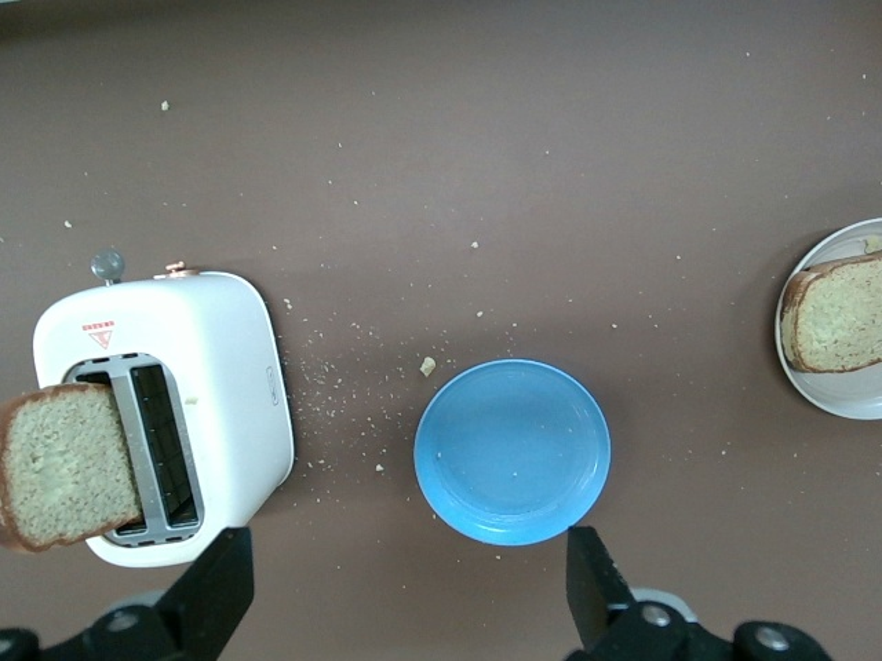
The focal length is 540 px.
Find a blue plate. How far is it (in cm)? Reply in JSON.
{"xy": [513, 437], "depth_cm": 55.5}
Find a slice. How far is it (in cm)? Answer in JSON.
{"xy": [69, 492], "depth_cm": 35.6}
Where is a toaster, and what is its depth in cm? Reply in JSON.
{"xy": [182, 340], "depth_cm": 38.8}
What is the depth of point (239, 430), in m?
0.426
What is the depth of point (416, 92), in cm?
51.1
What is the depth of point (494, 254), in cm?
53.3
